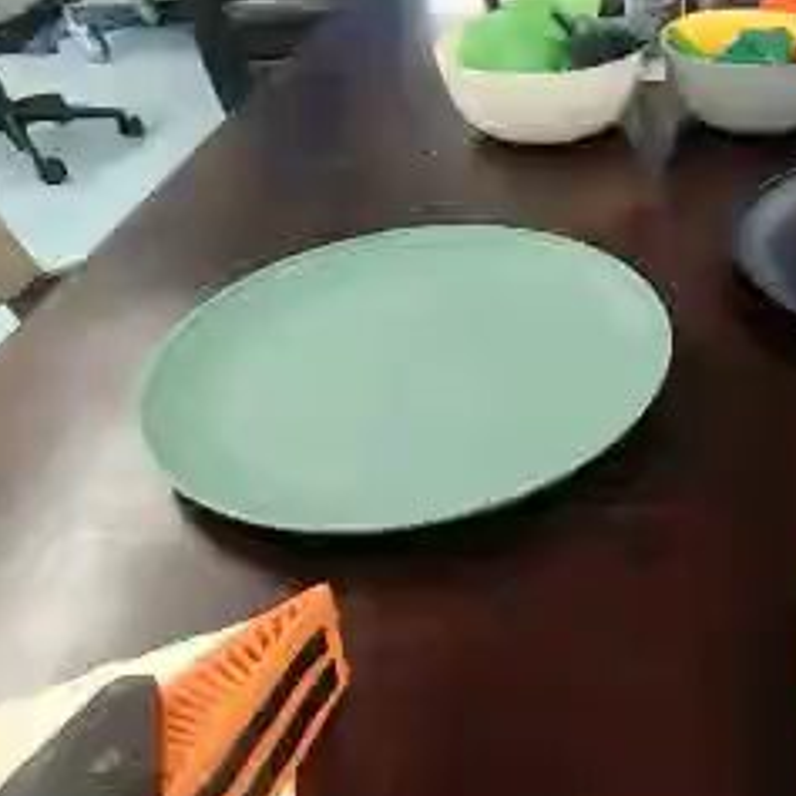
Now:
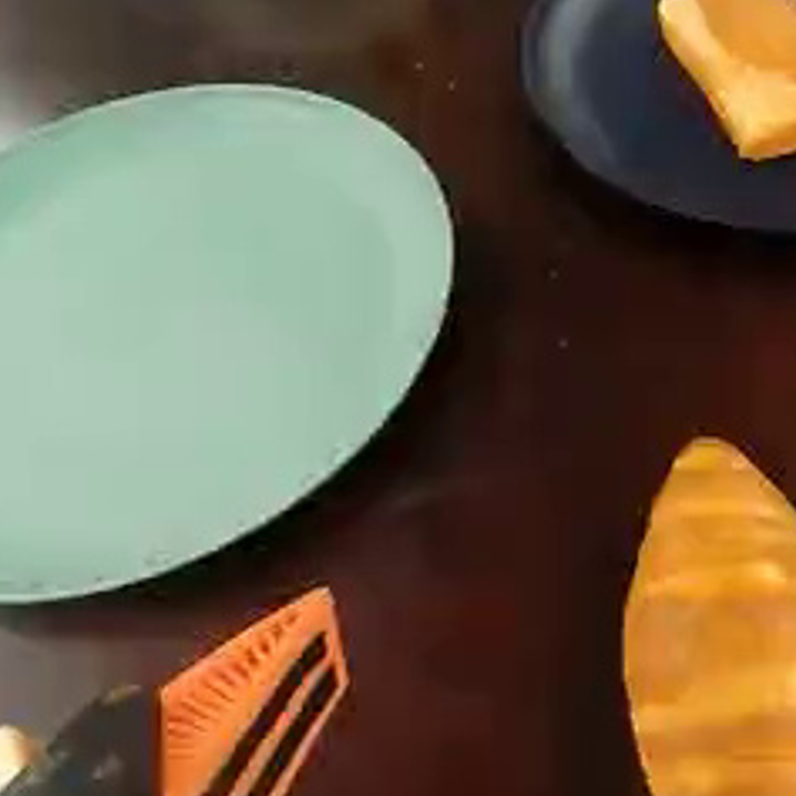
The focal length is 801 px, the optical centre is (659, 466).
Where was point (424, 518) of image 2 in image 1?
[629, 529]
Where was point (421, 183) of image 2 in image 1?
[647, 300]
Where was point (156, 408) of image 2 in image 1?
[418, 422]
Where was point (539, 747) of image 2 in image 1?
[723, 713]
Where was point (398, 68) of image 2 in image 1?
[625, 237]
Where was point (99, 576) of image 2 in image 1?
[359, 524]
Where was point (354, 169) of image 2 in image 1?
[592, 288]
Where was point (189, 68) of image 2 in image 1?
[464, 221]
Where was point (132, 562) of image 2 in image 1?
[387, 520]
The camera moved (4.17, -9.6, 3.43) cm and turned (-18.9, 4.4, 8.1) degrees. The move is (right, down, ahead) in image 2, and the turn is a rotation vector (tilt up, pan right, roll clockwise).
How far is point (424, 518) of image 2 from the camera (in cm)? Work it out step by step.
In image 1: (629, 529)
Lens distortion: small
Corrected for the turn = (629, 529) rotated by (18.9, -4.4, -8.1) degrees = (555, 269)
Shift in y = 269 - 518 = -249 px
Pixels from centre = 269 - 466 = -197 px
Depth = (focal length · move down - pixels from centre · move ahead) / shift = (801 · (-9.6) - (-197) · 3.43) / (-249) = (-7689.6 - (-675.71)) / (-249) = -7013.89 / (-249) = 28.2 cm
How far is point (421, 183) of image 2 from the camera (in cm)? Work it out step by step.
In image 1: (647, 300)
Lens distortion: small
Corrected for the turn = (647, 300) rotated by (18.9, -4.4, -8.1) degrees = (532, 0)
Shift in y = 0 - 183 = -183 px
Pixels from centre = 0 - 466 = -466 px
Depth = (focal length · move down - pixels from centre · move ahead) / shift = (801 · (-9.6) - (-466) · 3.43) / (-183) = (-7689.6 - (-1598.38)) / (-183) = -6091.22 / (-183) = 33.3 cm
